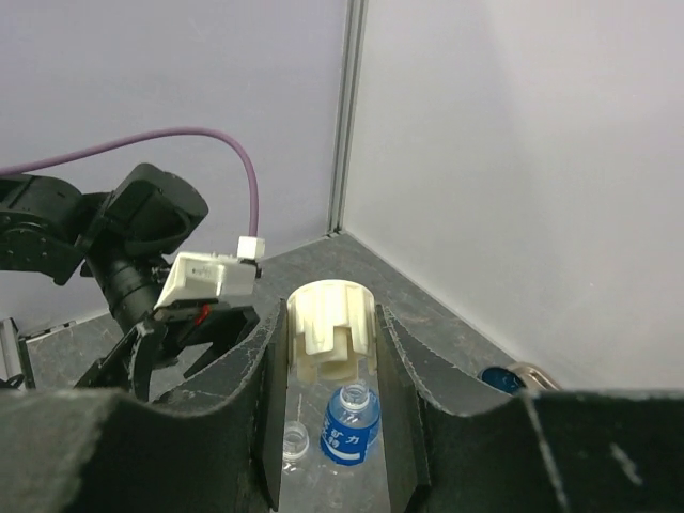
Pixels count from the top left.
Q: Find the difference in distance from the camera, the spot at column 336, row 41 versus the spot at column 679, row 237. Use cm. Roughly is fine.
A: Roughly 32 centimeters.
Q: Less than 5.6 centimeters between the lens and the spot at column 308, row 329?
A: no
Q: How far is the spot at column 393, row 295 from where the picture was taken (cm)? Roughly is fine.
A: The spot at column 393, row 295 sits about 89 centimeters away.
